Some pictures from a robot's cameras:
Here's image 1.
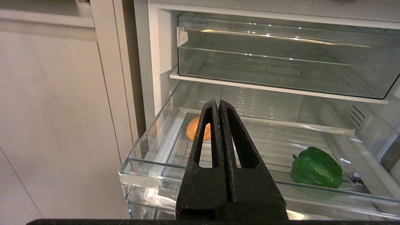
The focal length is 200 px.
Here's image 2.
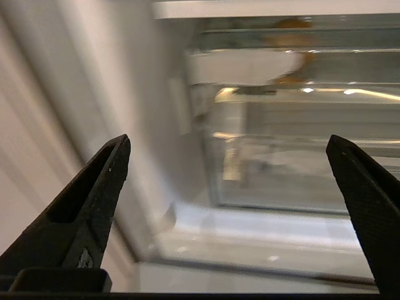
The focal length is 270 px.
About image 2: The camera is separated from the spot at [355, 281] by 8.9 inches.
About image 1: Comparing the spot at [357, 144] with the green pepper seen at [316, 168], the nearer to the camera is the green pepper seen at [316, 168].
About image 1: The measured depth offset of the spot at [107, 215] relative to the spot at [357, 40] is 14.3 inches.
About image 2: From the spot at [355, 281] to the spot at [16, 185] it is 12.2 inches.
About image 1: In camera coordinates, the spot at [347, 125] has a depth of 20.2 inches.
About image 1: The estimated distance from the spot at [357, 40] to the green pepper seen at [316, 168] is 10.3 inches.
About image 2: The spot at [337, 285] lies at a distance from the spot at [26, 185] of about 11.3 inches.
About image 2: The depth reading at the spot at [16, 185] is 9.5 inches.
